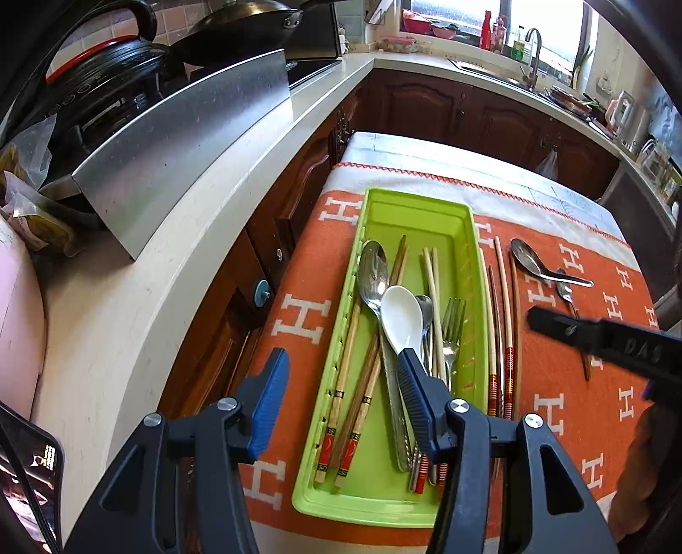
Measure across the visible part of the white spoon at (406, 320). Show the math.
True span ≈ 3.5 cm
Edges: (381, 320), (422, 320)
Apparent span = 422 - 381 = 41 px
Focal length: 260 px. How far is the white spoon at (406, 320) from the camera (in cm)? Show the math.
Distance = focal length * true span / apparent span = 260 * 3.5 / 41 = 22.2 cm
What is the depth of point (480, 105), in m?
0.647
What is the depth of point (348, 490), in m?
0.157
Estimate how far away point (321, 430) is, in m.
0.166
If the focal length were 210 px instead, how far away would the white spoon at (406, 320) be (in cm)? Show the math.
Distance = focal length * true span / apparent span = 210 * 3.5 / 41 = 17.9 cm
